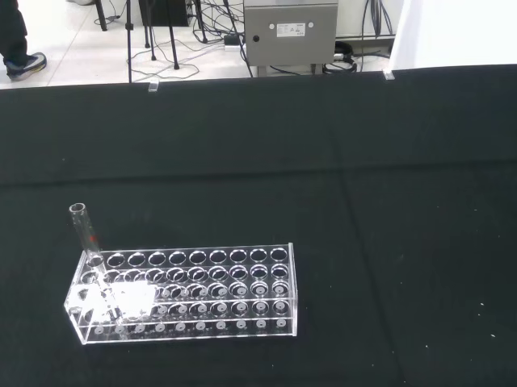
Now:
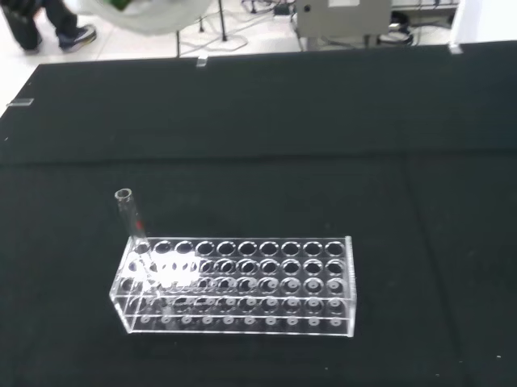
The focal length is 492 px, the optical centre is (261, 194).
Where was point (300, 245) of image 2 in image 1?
[247, 252]
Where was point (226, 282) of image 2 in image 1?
[178, 291]
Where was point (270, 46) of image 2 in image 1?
[221, 73]
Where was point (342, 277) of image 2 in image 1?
[286, 280]
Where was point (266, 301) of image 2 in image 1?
[216, 308]
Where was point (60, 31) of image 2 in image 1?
[9, 60]
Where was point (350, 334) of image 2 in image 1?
[294, 333]
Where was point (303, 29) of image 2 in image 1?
[252, 58]
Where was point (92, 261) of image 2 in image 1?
[45, 278]
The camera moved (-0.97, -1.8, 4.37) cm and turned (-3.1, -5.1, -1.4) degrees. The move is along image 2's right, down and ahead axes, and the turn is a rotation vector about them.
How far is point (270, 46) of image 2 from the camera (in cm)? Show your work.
In image 1: (221, 73)
Lens distortion: small
Corrected for the turn = (221, 73) rotated by (3.1, 5.1, 1.4) degrees = (268, 44)
Shift in x = 268 - 270 = -2 px, too small to triangulate
Depth by eye ≈ 248.1 cm
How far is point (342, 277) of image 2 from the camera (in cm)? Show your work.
In image 1: (286, 280)
Lens distortion: small
Corrected for the turn = (286, 280) rotated by (3.1, 5.1, 1.4) degrees = (328, 255)
Shift in y = 255 - 277 = -22 px
Pixels from centre = 255 - 194 = 61 px
Depth = (focal length · move down - pixels from centre · move ahead) / shift = (492 · (-1.8) - 61 · 4.37) / (-22) = (-885.6 - 266.57) / (-22) = -1152.17 / (-22) = 52.4 cm
